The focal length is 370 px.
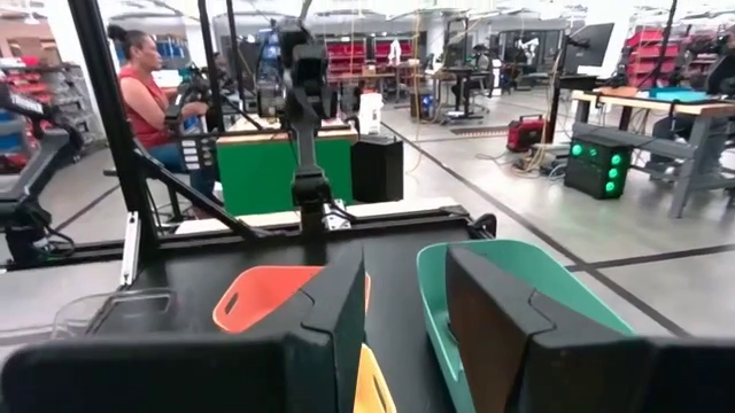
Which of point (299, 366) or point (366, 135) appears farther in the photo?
point (366, 135)

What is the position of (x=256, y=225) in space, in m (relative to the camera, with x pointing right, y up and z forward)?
(-0.275, -0.048, 0.935)

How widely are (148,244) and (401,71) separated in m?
5.319

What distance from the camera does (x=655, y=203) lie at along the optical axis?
308.3 cm

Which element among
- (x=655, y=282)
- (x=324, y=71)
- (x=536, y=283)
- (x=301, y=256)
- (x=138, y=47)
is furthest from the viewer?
(x=138, y=47)

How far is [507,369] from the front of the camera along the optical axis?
69mm

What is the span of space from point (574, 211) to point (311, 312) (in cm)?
338.1

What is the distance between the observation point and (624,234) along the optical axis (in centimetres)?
261.2

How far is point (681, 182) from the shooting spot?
9.181 ft

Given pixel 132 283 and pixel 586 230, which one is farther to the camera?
pixel 586 230

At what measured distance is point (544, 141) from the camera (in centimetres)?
421.5

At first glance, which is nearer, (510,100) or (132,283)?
(132,283)

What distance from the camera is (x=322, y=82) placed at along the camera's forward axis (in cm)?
65.3

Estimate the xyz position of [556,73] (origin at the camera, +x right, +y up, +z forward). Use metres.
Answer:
(1.987, 1.381, 3.856)

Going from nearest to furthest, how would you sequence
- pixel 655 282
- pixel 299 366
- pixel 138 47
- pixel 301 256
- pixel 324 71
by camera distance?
pixel 299 366 → pixel 324 71 → pixel 301 256 → pixel 655 282 → pixel 138 47

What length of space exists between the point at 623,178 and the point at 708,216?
24.74 inches

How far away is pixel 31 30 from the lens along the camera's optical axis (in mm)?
4406

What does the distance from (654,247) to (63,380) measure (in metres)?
3.087

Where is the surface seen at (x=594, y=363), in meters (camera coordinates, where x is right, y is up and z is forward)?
(0.029, -0.020, 0.046)

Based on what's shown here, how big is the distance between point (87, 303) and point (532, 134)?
180.54 inches

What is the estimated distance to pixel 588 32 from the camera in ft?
11.892

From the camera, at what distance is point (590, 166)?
325.6 cm

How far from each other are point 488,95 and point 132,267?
5999 millimetres
